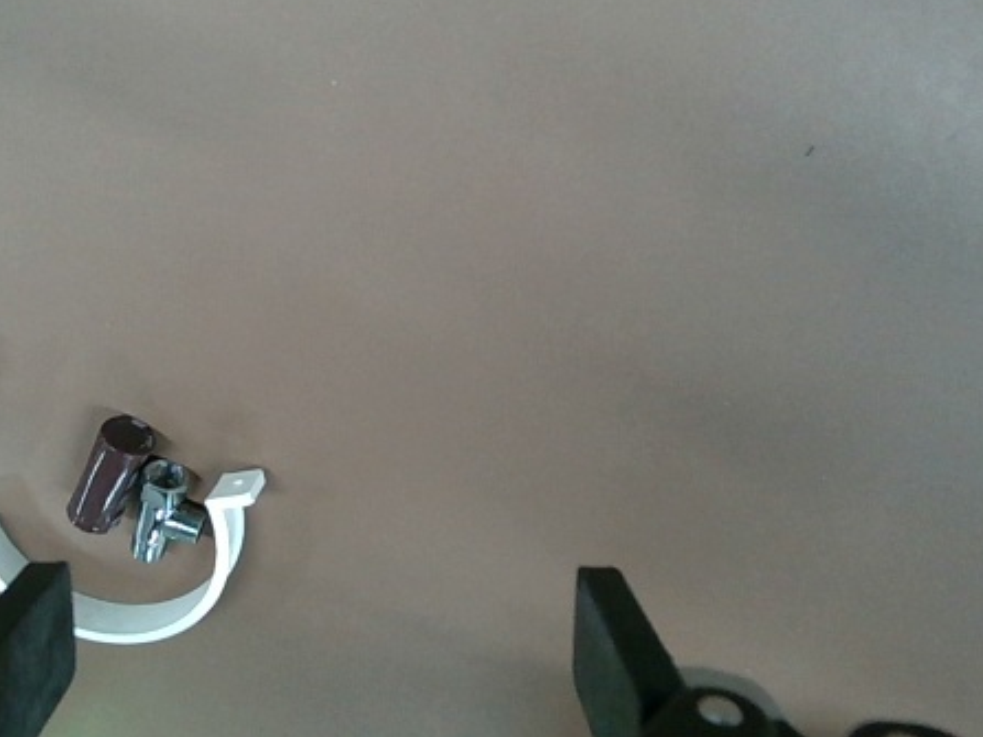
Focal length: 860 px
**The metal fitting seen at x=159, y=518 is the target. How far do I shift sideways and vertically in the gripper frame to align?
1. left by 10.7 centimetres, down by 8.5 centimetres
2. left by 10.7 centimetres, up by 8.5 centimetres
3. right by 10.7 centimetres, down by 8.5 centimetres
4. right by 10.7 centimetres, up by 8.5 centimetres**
1. left by 10.7 centimetres, down by 8.5 centimetres

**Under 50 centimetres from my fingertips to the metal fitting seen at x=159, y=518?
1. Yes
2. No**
1. Yes

